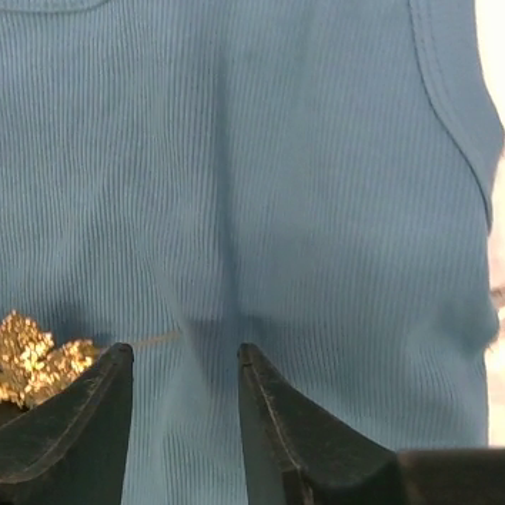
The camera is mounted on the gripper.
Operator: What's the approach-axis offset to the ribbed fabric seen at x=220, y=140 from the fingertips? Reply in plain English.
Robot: Something like 0.052 meters.
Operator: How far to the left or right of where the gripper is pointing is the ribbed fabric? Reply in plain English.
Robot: 0.010 meters to the right, more or less.
